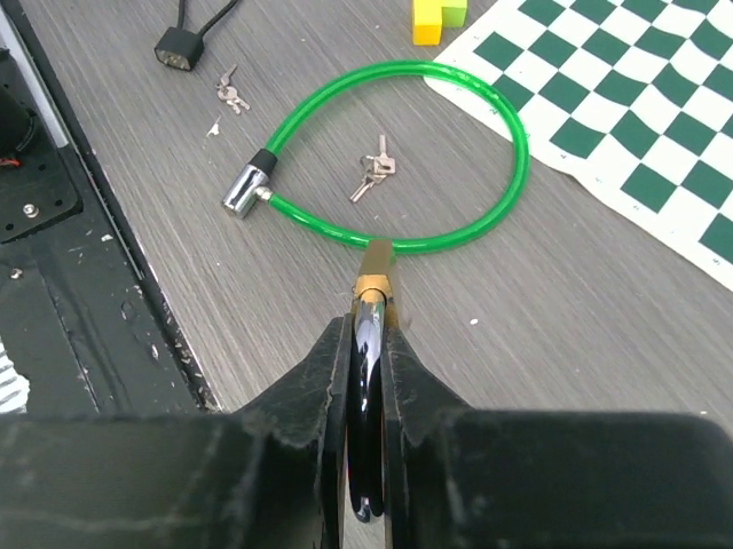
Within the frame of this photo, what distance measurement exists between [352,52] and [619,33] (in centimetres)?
26.1

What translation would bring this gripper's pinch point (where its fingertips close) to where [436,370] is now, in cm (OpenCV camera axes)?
(5.1, 5.2, 21.0)

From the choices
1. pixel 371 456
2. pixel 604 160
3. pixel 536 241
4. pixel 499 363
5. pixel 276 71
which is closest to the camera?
pixel 371 456

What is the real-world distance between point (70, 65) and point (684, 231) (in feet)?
1.857

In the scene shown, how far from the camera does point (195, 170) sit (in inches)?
16.68

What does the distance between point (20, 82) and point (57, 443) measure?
545mm

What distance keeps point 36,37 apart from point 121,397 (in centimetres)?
37.3

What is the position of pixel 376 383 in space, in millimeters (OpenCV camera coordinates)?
(2, 26, 118)

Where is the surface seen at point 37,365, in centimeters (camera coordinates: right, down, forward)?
(-23.8, 6.6, 36.0)

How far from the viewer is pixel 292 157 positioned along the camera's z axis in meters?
0.427

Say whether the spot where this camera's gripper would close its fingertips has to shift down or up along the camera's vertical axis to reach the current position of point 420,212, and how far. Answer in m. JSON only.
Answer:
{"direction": "up", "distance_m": 0.068}

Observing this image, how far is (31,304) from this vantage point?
376mm

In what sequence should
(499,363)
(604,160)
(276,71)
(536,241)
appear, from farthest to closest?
(276,71), (604,160), (536,241), (499,363)

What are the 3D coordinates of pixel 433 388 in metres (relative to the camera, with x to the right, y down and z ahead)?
(0.012, 0.021, 0.092)

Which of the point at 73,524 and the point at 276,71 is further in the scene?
the point at 276,71

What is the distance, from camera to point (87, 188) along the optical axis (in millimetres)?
415

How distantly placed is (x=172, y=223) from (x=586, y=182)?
1.135 ft

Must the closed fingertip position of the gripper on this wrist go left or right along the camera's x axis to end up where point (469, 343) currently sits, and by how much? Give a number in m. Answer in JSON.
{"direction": "right", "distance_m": 0.076}

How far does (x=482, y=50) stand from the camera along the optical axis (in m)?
0.467

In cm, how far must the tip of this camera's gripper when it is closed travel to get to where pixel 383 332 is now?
2.0

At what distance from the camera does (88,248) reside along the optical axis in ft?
1.298

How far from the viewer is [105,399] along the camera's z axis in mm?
353

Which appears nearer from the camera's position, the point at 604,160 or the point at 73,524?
the point at 73,524

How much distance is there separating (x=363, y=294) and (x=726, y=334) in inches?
13.87

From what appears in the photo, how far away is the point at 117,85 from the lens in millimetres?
458

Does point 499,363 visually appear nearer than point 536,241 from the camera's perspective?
Yes

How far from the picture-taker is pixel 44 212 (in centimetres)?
39.8
